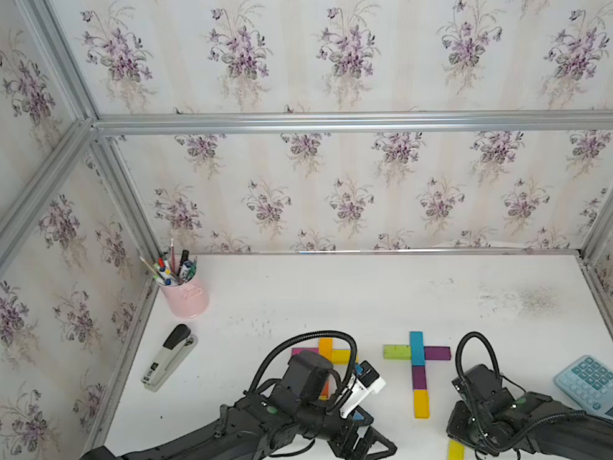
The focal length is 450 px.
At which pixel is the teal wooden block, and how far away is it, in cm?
(416, 339), 105.7 cm
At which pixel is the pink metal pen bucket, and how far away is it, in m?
(190, 298), 1.047 m
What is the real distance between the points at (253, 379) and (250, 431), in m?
0.119
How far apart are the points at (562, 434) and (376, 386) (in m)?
0.287
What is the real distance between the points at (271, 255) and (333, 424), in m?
0.661
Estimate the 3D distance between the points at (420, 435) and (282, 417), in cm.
38.1
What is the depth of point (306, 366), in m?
0.663
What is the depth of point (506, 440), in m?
0.658
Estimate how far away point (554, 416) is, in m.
0.607
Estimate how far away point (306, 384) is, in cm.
67.3
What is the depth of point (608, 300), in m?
1.203
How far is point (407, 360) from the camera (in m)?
1.029
